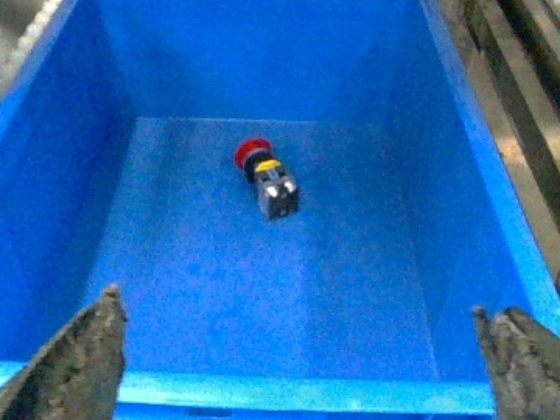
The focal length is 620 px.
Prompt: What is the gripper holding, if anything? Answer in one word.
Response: Nothing

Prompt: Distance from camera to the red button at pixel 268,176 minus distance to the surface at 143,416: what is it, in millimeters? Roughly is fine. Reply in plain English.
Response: In this image, the red button at pixel 268,176 is behind the surface at 143,416 by roughly 314 mm.

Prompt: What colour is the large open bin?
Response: Blue

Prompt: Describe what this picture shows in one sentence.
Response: A blue bin seen from above holds a single push button with a red cap, a yellow band and a dark body, with blurry gripper fingers at the lower left and right edges.

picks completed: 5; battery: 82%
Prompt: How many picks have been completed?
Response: 5 picks

